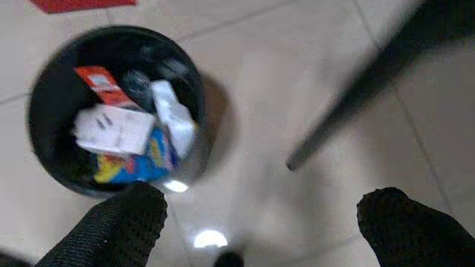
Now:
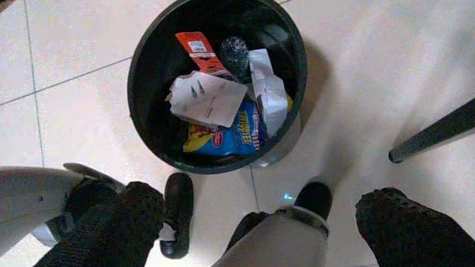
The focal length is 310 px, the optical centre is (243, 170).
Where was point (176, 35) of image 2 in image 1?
[76, 69]
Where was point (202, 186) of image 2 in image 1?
hidden
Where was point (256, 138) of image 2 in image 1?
[167, 163]
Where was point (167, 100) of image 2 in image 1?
[71, 133]
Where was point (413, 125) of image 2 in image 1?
[302, 140]
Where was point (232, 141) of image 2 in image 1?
[145, 167]
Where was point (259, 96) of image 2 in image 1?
[165, 122]
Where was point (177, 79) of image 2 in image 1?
[80, 112]
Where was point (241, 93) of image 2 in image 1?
[148, 121]
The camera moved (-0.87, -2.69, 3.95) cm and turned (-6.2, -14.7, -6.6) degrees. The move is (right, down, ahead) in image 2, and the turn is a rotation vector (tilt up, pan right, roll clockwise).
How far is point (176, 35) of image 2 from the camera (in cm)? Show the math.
Match in image 1: (76, 69)
Lens distortion: small
Corrected for the turn = (76, 69) rotated by (6.2, 14.7, 6.6) degrees = (177, 28)
Disparity in y = 28 - 35 = -7 px, too small to triangulate
Estimated depth ≈ 47.3 cm
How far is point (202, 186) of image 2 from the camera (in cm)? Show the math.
Match in image 1: hidden, so can't triangulate
Estimated depth ≈ 65.1 cm
